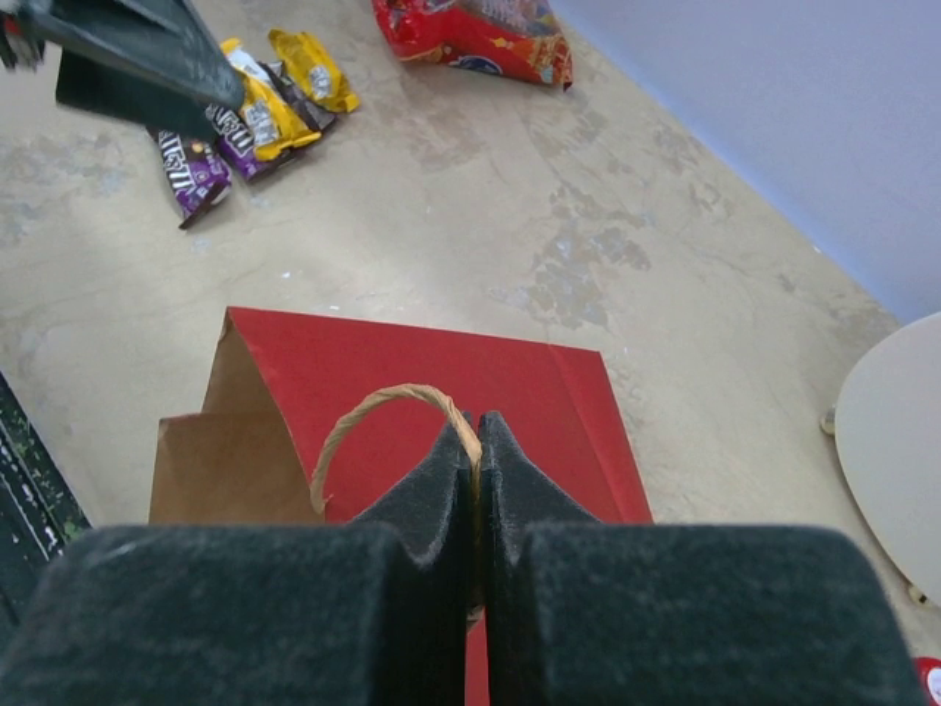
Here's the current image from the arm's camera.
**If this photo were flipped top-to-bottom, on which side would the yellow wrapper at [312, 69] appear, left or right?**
Left.

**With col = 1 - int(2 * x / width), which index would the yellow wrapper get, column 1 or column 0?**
Column 1.

